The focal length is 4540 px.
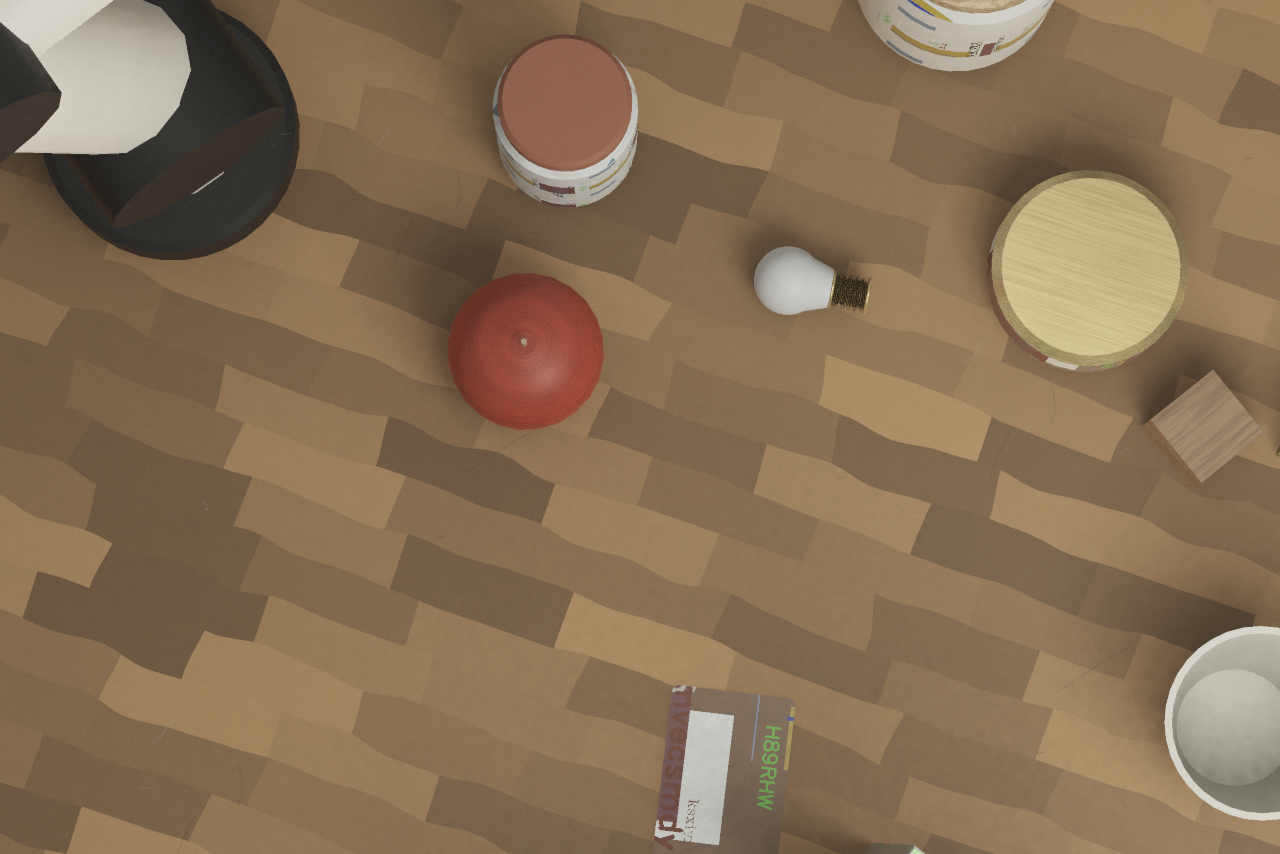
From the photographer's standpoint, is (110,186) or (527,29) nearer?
(110,186)

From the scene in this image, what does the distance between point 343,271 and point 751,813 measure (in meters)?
0.296

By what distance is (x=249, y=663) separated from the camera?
1.973m

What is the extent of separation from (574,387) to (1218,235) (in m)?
0.295

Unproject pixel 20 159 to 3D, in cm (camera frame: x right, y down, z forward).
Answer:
(-27.2, -11.7, 199.2)

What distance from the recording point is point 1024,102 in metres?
1.996

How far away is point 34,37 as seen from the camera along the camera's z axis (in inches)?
61.12

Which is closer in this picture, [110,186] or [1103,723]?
[110,186]

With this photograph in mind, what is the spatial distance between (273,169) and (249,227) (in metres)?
0.030

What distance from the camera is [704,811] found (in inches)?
77.45

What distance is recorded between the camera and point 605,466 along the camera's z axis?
6.500 ft

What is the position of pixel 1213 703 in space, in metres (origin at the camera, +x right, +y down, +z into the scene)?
(0.249, 0.120, 1.969)

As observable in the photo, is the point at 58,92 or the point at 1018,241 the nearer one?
the point at 58,92

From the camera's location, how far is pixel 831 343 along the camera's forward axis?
198.6 centimetres

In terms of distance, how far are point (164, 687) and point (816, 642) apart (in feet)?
0.931

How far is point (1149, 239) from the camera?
195.6 centimetres

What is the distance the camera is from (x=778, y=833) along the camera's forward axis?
1.967 m
